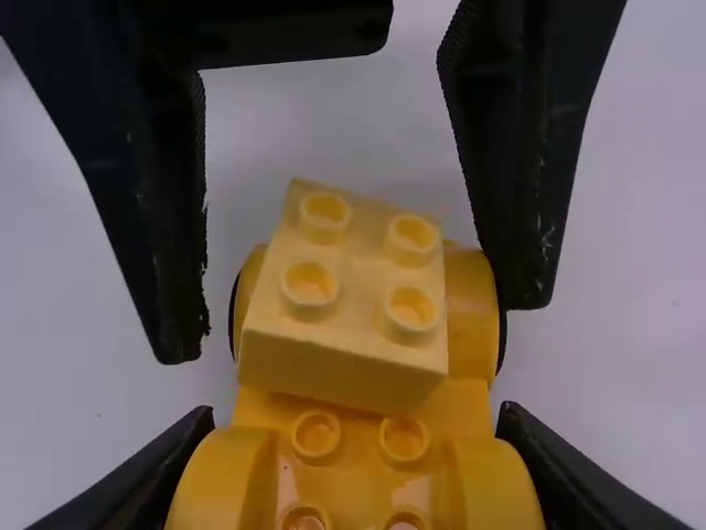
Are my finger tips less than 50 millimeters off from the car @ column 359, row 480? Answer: yes
